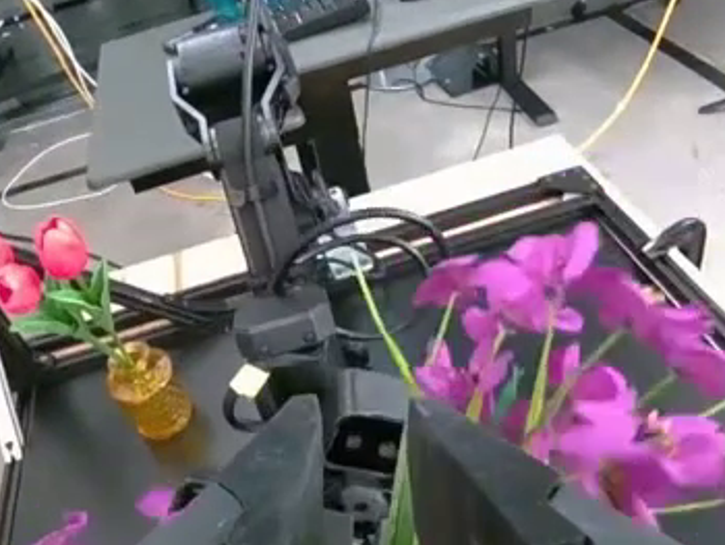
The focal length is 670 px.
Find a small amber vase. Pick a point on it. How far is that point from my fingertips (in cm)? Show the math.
Where the fingertips would meet: at (378, 423), depth: about 10.9 cm
Small amber vase: at (146, 390), depth: about 68.4 cm
Forward = object depth - fingertip depth = 68.4 - 10.9 = 57.5 cm
Right of the fingertips: about -18.1 cm
Down from the fingertips: about 6.5 cm
Total distance = sqrt(forward^2 + right^2 + down^2) = sqrt(57.5^2 + (-18.1)^2 + 6.5^2) = 60.6 cm
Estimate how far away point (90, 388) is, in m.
0.817
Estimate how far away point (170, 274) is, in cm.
92.4
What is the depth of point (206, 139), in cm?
45.8
